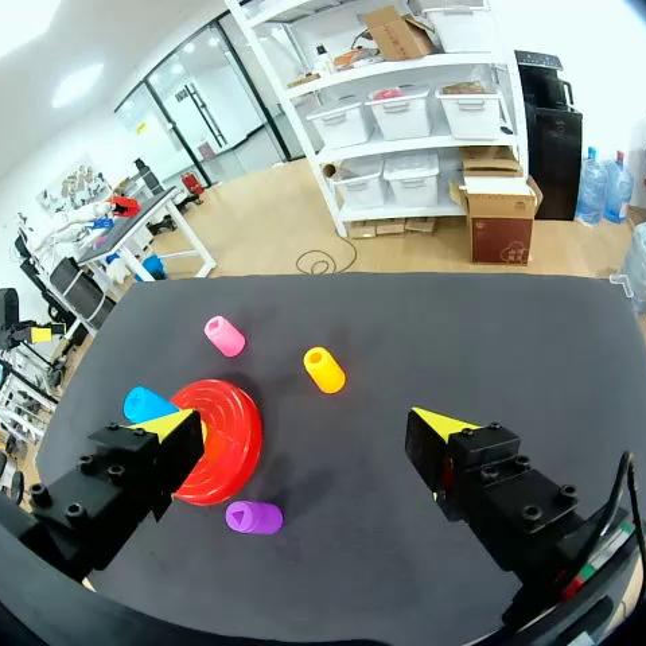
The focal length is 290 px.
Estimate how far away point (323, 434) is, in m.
0.290
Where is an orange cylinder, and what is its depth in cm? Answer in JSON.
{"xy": [319, 362], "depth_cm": 29.0}
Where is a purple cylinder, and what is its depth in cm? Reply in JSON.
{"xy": [244, 517], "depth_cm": 20.2}
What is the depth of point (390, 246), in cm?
159.3
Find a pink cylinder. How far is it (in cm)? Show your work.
Location: (224, 335)
Edges: (209, 320), (240, 352)
Apparent size = sqrt((240 - 209)^2 + (352 - 320)^2) = 45 px
Actual size ≈ 6.5 cm
Depth = focal length * actual size / apparent size = 290 * 6.5 / 45 = 41.9 cm
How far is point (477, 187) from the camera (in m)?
1.060
